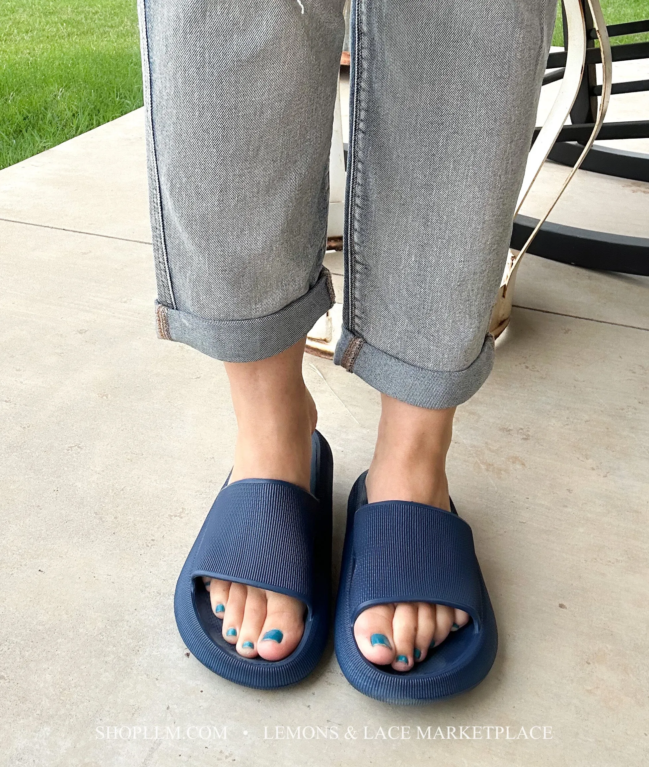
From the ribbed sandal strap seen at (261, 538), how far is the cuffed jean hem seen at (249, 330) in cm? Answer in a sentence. The segment joining the ribbed sandal strap seen at (261, 538) and the cuffed jean hem seen at (249, 330) has a length of 16.2 centimeters.
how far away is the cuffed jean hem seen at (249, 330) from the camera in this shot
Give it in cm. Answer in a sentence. Relative to the camera, the cuffed jean hem seen at (249, 330) sits at a depth of 80.2 centimeters.
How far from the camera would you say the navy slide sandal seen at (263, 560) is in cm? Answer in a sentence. Looking through the camera, the navy slide sandal seen at (263, 560) is about 82.8 centimeters away.
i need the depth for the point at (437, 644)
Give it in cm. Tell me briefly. The point at (437, 644) is at a depth of 81.5 centimeters.
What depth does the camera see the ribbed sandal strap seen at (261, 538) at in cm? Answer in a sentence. The camera sees the ribbed sandal strap seen at (261, 538) at a depth of 84.1 centimeters.
